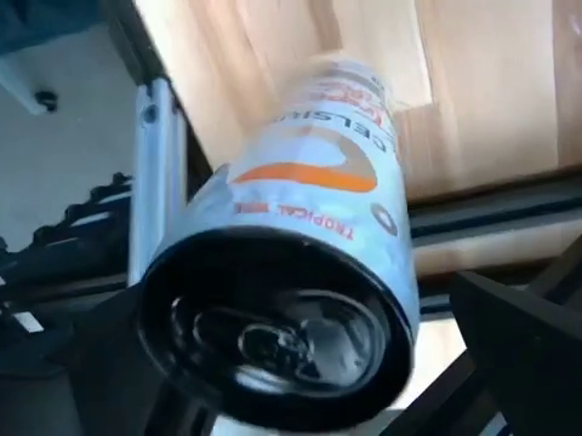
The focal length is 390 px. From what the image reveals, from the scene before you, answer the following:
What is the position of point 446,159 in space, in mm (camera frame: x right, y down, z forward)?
(83, -31, 208)

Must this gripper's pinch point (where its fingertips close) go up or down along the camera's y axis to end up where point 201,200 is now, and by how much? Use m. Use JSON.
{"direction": "up", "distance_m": 0.022}

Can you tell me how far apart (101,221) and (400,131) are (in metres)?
0.276

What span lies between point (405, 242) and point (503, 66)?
14.3cm

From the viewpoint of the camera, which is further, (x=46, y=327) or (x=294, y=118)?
(x=46, y=327)

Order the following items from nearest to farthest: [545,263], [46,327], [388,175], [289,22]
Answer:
[388,175] → [289,22] → [545,263] → [46,327]

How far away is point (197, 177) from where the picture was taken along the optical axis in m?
0.235

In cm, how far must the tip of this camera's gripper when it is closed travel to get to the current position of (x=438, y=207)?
12.8

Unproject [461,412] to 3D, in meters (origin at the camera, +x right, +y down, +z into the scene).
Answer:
(0.049, 0.056, 0.112)

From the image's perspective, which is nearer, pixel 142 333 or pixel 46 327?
pixel 142 333

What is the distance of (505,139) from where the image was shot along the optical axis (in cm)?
19.7

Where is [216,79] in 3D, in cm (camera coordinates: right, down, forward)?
(-4.0, -7.5, 21.1)

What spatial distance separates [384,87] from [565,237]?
4.97 inches

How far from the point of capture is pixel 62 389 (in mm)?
56

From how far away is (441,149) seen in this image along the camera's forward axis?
20.6 centimetres

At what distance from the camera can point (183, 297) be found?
0.078m

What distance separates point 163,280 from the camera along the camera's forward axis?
75 mm

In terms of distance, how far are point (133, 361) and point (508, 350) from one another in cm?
7.9

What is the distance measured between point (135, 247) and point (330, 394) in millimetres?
141

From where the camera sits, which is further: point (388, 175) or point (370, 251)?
point (388, 175)

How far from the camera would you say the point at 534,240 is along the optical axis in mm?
212

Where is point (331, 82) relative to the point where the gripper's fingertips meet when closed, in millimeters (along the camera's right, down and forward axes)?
(5, -68, 36)

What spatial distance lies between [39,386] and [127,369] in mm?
25

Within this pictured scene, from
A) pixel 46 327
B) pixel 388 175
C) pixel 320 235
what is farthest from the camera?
pixel 46 327

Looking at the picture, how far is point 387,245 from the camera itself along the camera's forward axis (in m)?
0.075

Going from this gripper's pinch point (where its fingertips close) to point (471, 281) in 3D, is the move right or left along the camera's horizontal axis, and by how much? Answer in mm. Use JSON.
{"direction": "right", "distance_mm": 35}

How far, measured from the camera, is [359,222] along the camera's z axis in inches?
2.88
